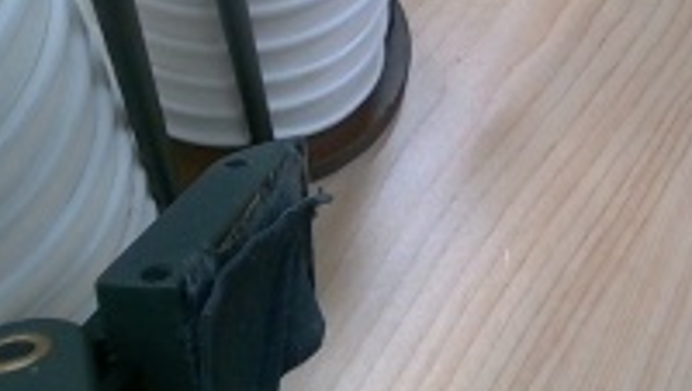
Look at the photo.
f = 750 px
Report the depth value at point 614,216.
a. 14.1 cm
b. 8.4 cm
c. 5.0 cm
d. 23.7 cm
d
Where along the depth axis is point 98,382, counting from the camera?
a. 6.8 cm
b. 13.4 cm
a
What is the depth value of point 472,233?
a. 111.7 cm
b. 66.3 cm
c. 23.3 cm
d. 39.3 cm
c
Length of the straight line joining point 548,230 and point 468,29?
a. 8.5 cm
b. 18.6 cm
a
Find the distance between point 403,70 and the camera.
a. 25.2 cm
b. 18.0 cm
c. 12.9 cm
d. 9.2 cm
a
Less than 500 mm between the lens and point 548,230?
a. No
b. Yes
b
